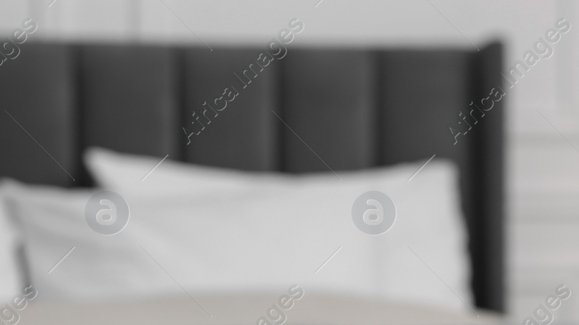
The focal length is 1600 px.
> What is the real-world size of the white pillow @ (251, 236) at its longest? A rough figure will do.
2 ft
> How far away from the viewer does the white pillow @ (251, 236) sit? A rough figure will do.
8 ft
